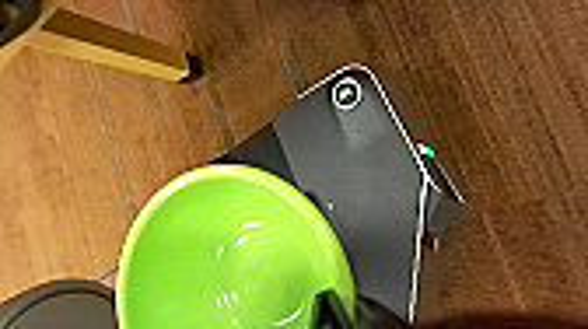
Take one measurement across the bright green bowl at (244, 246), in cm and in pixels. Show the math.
Real size ≈ 10.1 cm
Opposite edges: (124, 246), (337, 246)
Apparent size = 337 − 124 = 213 px
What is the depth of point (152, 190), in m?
1.300
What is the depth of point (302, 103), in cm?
62.0
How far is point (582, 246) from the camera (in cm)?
66.1
